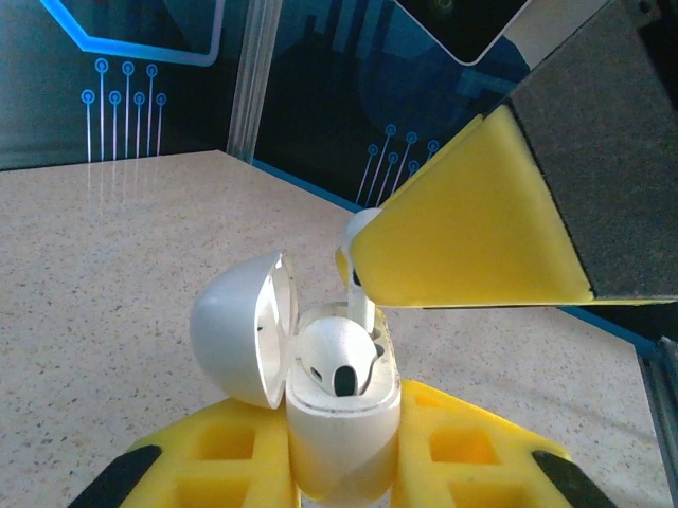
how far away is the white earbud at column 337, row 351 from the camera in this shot About 7 centimeters.
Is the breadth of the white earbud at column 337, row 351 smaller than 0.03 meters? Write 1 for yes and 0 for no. 1
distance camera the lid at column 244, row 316 Around 6 centimeters.
